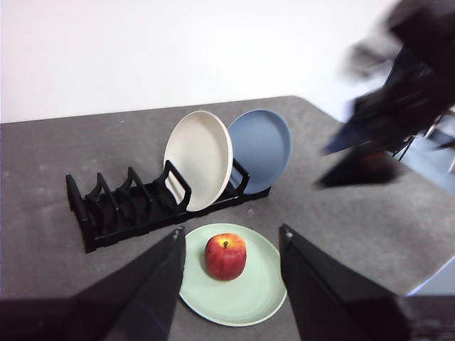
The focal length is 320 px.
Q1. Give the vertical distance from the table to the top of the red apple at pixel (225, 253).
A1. approx. 61 millimeters

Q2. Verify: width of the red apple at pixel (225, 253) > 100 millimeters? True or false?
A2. false

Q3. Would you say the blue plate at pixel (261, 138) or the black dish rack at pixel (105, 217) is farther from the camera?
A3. the blue plate

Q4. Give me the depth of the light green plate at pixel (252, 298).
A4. approx. 531 millimeters

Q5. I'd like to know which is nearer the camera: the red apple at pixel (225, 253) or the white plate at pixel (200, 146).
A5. the red apple

